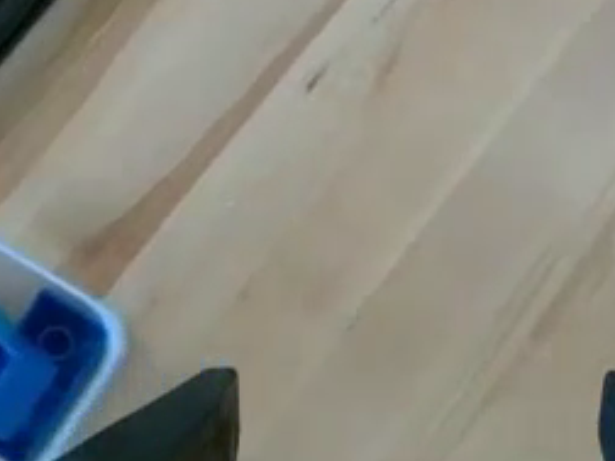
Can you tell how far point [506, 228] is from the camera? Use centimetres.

Point [506, 228] sits about 34.2cm away.

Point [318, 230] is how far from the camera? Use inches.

I'd estimate 13.4in.

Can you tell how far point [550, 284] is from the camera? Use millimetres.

Close to 340mm.

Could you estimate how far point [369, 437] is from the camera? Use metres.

The depth is 0.333m.

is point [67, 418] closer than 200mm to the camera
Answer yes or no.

No.

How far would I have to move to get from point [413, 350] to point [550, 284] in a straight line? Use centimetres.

It comes to 6.7cm.

